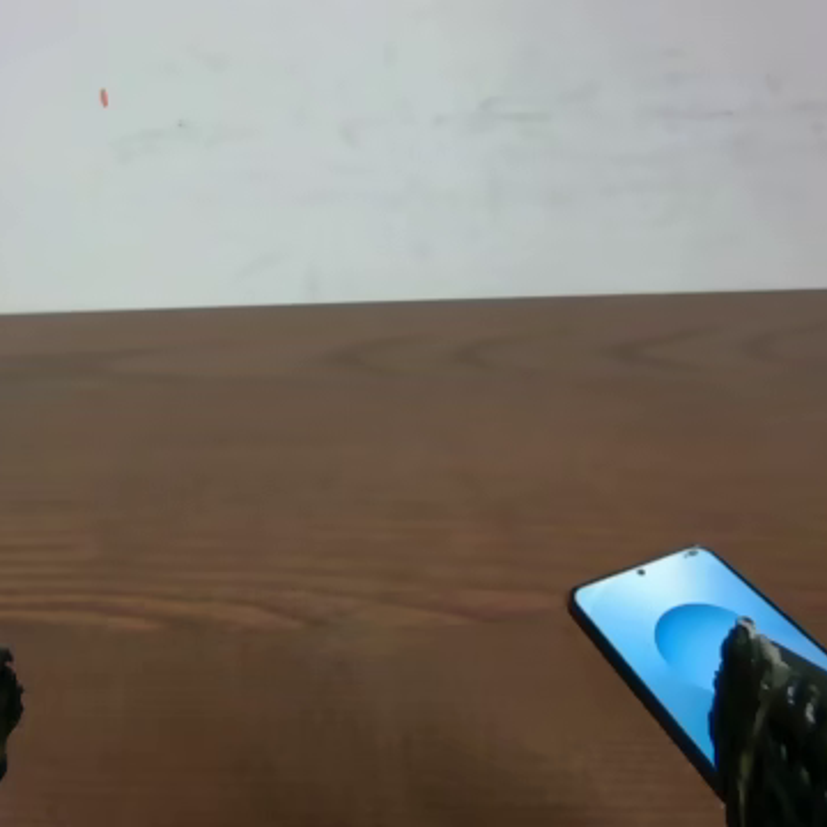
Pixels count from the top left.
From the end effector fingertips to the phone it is 25.2 centimetres.
